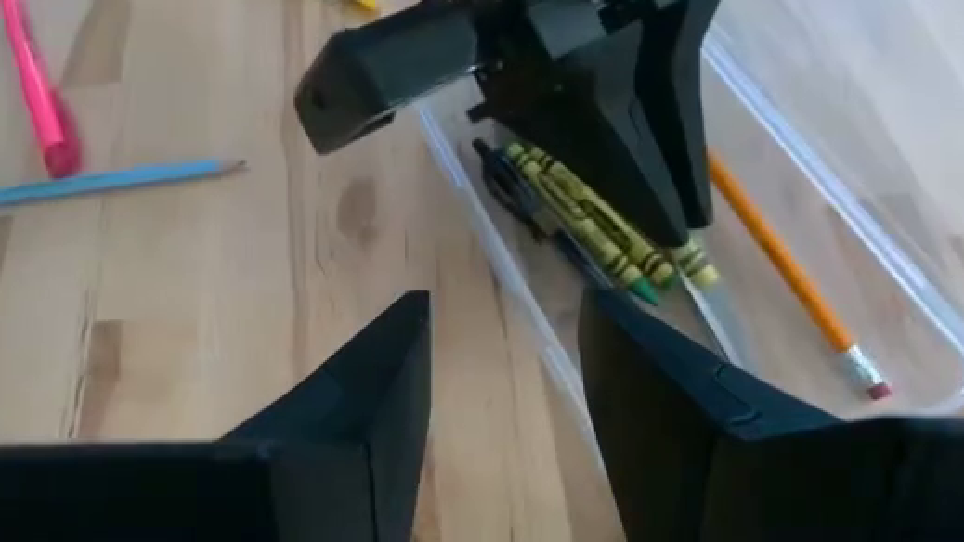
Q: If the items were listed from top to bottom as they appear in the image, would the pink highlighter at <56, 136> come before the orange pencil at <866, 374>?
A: Yes.
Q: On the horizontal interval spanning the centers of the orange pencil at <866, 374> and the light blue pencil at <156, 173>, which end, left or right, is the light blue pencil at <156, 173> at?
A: Left.
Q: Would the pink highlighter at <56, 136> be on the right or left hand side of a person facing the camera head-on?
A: Right.
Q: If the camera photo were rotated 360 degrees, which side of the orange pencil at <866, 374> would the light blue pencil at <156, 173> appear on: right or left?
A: Left.
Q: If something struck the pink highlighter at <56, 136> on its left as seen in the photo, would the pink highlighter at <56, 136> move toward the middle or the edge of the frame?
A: The middle.
